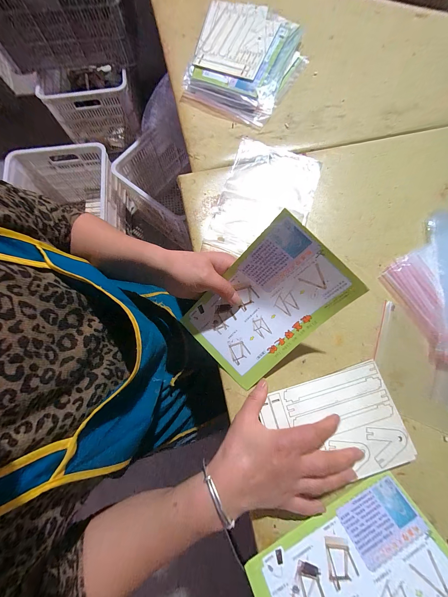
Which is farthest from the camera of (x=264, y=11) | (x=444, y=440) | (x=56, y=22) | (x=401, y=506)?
(x=56, y=22)

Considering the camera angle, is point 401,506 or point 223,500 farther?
point 401,506

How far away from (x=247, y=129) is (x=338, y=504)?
2.058 feet

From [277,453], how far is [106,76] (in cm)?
206.0

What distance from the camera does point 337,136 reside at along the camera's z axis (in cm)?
44.4

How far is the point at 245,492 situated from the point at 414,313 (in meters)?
0.348

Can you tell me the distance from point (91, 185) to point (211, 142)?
0.996 meters

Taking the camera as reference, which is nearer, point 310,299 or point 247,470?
point 247,470

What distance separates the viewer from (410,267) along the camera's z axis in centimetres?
36.0

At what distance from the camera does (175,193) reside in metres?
1.240

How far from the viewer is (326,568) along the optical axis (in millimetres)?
259

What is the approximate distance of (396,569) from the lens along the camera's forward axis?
248 mm

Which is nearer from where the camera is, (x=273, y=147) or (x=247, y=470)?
(x=247, y=470)

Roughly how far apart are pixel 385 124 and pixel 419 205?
18.4 centimetres

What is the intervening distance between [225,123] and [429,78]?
0.526 metres

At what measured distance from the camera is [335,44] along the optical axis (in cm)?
53.0

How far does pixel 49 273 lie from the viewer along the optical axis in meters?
0.232

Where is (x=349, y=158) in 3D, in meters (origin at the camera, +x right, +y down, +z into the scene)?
(0.236, -0.265, 0.423)

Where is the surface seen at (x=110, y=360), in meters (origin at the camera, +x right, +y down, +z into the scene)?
(-0.133, 0.073, 0.265)

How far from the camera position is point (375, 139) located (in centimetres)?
43.9

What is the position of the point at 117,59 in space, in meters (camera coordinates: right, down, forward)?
(-0.507, -1.137, 1.070)

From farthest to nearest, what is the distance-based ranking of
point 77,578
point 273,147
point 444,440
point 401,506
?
point 273,147 → point 444,440 → point 401,506 → point 77,578

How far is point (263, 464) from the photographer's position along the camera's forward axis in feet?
0.808
